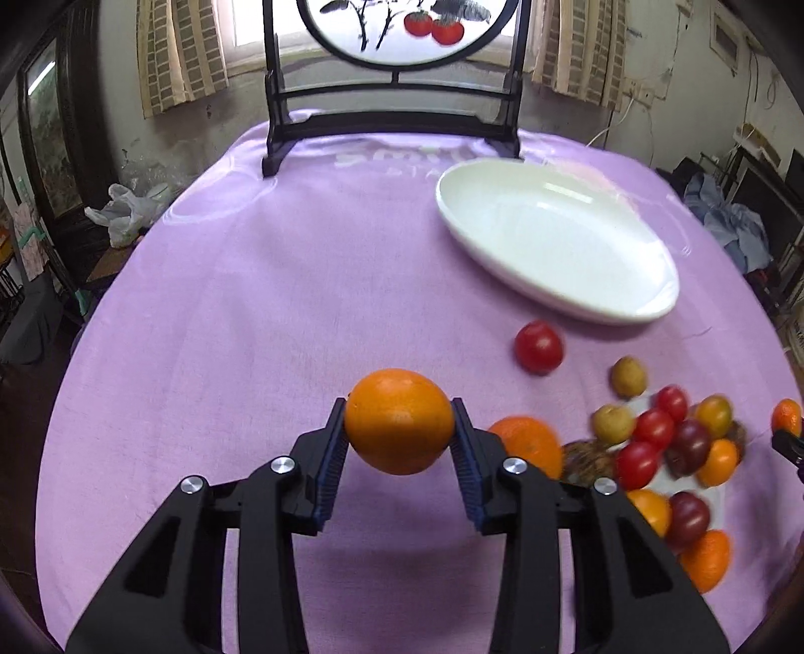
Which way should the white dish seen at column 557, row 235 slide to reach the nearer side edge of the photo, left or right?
right
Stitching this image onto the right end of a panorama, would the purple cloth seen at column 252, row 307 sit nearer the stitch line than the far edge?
yes
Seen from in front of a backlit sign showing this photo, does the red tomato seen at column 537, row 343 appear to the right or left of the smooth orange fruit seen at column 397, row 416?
right
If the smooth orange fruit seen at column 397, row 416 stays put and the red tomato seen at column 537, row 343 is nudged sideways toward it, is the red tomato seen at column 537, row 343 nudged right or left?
left
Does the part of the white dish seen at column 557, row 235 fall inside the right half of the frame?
yes
